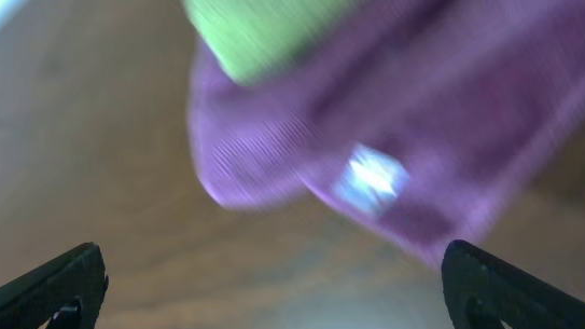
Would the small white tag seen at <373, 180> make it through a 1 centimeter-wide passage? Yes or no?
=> no
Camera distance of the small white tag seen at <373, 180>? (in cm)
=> 16.4
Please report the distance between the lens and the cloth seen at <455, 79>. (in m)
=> 0.146
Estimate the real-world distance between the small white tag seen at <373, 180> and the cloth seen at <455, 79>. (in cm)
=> 5.6
